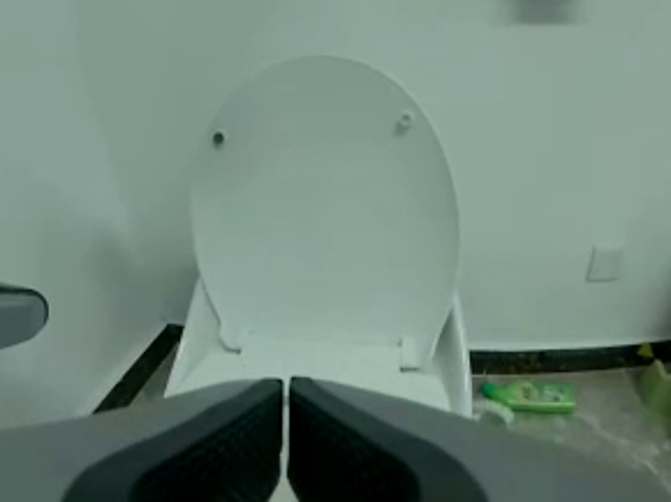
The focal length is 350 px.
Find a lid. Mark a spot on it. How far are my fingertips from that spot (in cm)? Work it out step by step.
Where the fingertips would meet: pixel (273, 373), depth ≈ 10.7 cm
Lid: pixel (325, 218), depth ≈ 45.5 cm
Forward = object depth - fingertip depth = 45.5 - 10.7 = 34.8 cm
Right of the fingertips ≈ 4.7 cm
Down from the fingertips ≈ -4.2 cm
Distance = √(forward² + right² + down²) = √(34.8² + 4.7² + (-4.2)²) = 35.4 cm
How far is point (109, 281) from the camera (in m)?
0.933
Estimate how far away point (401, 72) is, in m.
0.632
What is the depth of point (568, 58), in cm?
52.4
